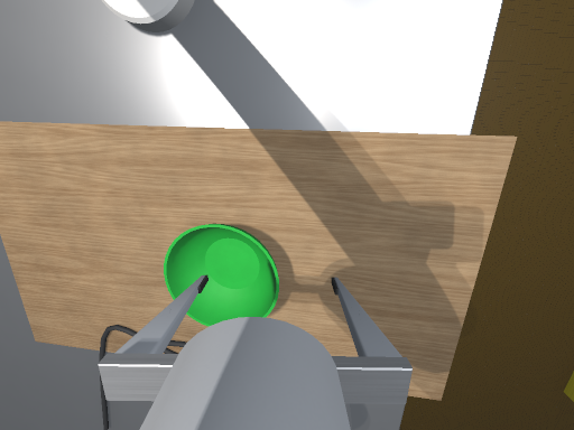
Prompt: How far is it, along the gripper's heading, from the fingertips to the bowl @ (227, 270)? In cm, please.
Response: 11.1 centimeters.

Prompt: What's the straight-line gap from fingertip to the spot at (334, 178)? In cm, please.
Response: 12.6 centimeters.

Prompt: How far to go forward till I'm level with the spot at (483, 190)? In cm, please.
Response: 7.9 centimeters.

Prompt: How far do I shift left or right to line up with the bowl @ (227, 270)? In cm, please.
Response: Left: 5.8 centimeters.

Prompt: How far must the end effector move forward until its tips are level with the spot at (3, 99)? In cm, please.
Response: 14.4 centimeters.

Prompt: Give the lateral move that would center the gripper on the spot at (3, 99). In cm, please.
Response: Left: 29.6 centimeters.

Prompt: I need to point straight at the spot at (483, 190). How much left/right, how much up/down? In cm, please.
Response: Right: 19.5 centimeters / up: 4.6 centimeters.

